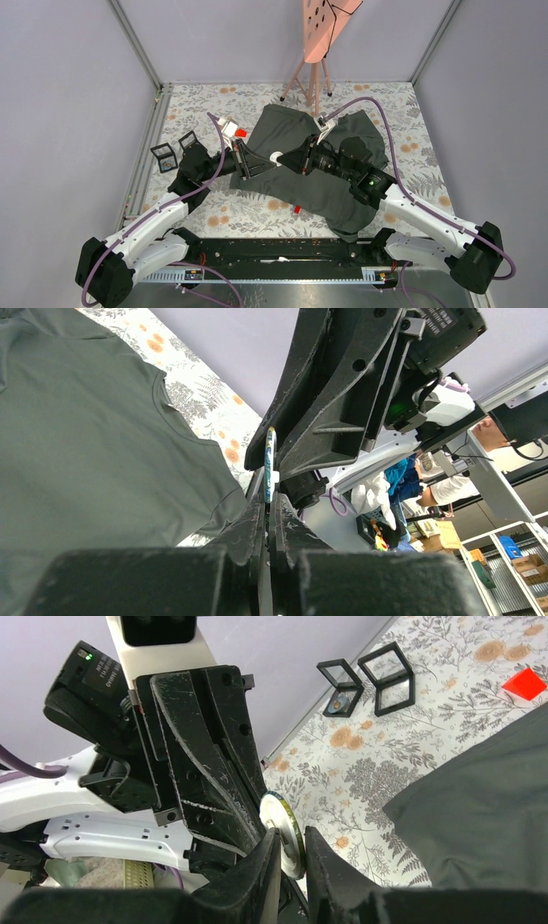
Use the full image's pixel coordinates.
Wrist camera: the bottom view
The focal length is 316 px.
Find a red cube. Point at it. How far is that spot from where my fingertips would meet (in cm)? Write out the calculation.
Where the fingertips would meet: at (293, 833), depth ≈ 14.9 cm
Red cube: at (524, 684), depth ≈ 40.0 cm
Ahead = object depth - fingertip depth = 40.0 - 14.9 = 25.1 cm
Right of the fingertips ≈ 29.6 cm
Down from the fingertips ≈ -16.0 cm
Total distance = sqrt(ahead^2 + right^2 + down^2) = sqrt(25.1^2 + 29.6^2 + (-16.0)^2) = 42.0 cm
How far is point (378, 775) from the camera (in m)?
0.50
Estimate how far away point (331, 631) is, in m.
0.71
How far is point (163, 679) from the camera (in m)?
0.17
